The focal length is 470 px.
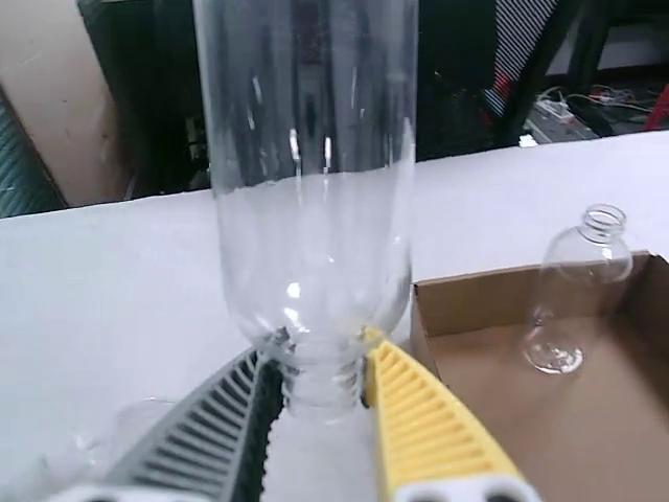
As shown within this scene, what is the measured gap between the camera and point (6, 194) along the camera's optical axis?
1031 mm

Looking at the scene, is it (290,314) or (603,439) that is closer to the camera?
(290,314)

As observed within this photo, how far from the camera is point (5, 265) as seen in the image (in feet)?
1.47

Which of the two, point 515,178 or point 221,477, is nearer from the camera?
point 221,477

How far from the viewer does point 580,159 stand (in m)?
0.51

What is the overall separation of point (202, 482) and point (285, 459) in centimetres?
21.3

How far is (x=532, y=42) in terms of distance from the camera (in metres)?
0.62

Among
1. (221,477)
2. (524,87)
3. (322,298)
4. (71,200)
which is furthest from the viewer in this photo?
(71,200)

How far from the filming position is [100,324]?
1.233 feet

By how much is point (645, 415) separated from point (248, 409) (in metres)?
0.28

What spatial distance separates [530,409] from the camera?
288 millimetres

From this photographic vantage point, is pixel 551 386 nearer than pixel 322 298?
No

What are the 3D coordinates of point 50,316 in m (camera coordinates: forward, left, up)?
(0.388, 0.233, -0.052)

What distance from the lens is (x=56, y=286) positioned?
0.42 meters

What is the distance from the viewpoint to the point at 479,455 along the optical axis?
8.5 centimetres

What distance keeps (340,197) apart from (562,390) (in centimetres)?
26.0

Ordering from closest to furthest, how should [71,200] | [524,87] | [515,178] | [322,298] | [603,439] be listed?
[322,298] < [603,439] < [515,178] < [524,87] < [71,200]

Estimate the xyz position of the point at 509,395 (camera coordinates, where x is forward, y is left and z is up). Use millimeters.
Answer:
(297, -109, -90)

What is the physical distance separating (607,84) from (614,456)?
2485 millimetres

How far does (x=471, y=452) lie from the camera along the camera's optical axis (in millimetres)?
86

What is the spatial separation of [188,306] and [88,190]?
46.60 inches

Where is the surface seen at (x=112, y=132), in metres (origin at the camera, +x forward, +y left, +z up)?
(1.570, 0.739, 0.398)

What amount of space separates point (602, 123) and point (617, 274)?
6.896ft
